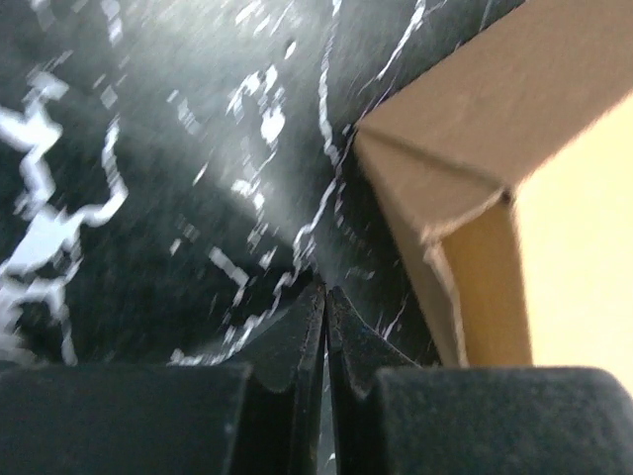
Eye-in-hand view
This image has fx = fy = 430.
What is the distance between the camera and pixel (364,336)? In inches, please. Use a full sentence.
Along the camera's viewing axis, pixel (364,336) is 3.7 inches out.

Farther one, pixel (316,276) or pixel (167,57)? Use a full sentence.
Between pixel (316,276) and pixel (167,57), the greater distance from the camera belongs to pixel (316,276).

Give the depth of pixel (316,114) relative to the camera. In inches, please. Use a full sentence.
Pixel (316,114) appears at a camera distance of 4.9 inches.

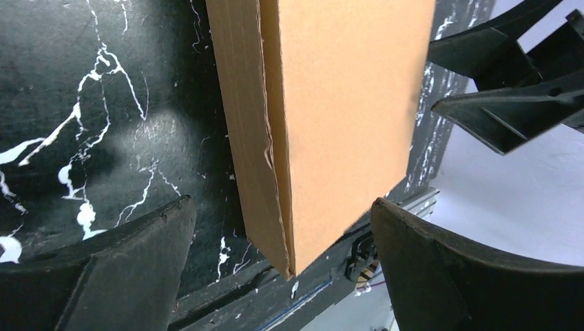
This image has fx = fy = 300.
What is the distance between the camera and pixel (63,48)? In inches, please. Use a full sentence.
Along the camera's viewing axis, pixel (63,48) is 5.1 inches out.

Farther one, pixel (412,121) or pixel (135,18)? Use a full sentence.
Between pixel (412,121) and pixel (135,18), the greater distance from the camera belongs to pixel (412,121).

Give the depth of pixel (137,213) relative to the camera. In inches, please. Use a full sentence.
Pixel (137,213) appears at a camera distance of 7.1 inches.

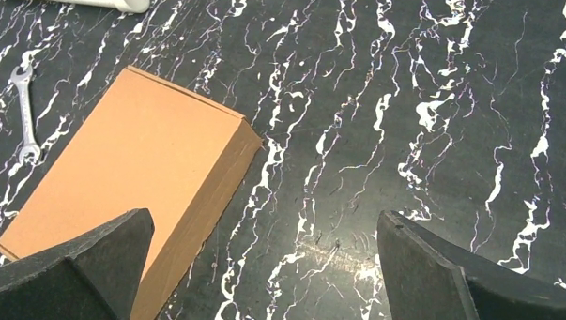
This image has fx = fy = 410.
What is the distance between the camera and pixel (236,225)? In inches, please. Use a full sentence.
Along the camera's viewing axis, pixel (236,225) is 18.6 inches out.

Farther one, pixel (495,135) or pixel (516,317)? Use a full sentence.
Between pixel (495,135) and pixel (516,317), the greater distance from the camera belongs to pixel (495,135).

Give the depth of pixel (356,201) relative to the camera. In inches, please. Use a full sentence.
Pixel (356,201) appears at a camera distance of 18.0 inches.

